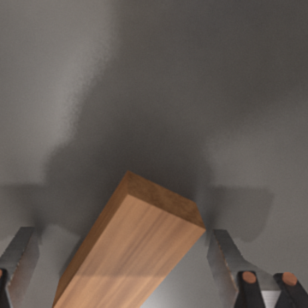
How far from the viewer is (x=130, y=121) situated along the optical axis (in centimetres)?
10.7

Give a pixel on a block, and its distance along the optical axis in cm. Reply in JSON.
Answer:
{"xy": [130, 247], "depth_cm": 11.1}

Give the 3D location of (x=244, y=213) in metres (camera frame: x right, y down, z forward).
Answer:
(0.043, 0.028, 0.132)

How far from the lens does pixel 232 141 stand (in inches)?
4.51

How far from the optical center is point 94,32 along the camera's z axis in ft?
0.300

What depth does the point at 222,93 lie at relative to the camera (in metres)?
0.105

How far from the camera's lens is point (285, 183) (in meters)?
0.126

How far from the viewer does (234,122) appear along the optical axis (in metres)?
0.111

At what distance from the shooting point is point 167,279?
0.484ft

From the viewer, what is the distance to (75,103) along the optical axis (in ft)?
0.332

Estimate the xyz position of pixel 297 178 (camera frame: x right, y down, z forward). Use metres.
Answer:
(0.064, 0.011, 0.126)
